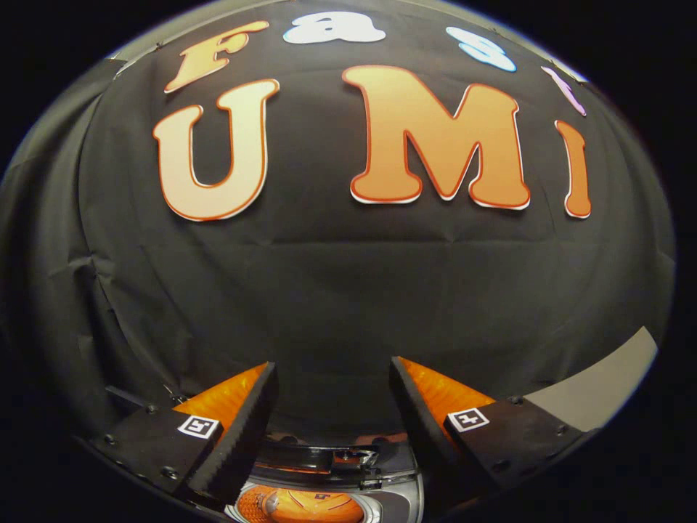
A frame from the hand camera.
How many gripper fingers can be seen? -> Two
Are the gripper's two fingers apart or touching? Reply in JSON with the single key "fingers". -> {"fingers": "apart"}
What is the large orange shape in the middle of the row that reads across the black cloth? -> The letter M
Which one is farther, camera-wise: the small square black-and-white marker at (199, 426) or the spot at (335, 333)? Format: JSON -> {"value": "spot at (335, 333)"}
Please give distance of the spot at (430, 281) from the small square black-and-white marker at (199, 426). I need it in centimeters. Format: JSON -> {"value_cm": 44.2}
